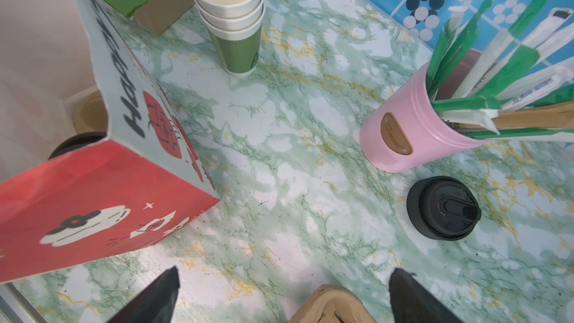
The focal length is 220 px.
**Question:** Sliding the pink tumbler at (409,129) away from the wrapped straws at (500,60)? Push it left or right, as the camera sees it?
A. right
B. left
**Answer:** B. left

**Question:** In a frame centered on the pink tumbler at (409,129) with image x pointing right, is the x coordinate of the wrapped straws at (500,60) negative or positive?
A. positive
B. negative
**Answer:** A. positive

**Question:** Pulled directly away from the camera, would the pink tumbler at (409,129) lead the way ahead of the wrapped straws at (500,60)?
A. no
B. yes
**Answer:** B. yes

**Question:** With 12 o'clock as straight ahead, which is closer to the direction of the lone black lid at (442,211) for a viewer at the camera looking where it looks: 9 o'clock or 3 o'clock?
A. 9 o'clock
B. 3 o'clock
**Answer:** B. 3 o'clock

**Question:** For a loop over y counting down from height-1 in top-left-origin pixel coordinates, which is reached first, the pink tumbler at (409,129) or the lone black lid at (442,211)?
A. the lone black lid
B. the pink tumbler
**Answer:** A. the lone black lid

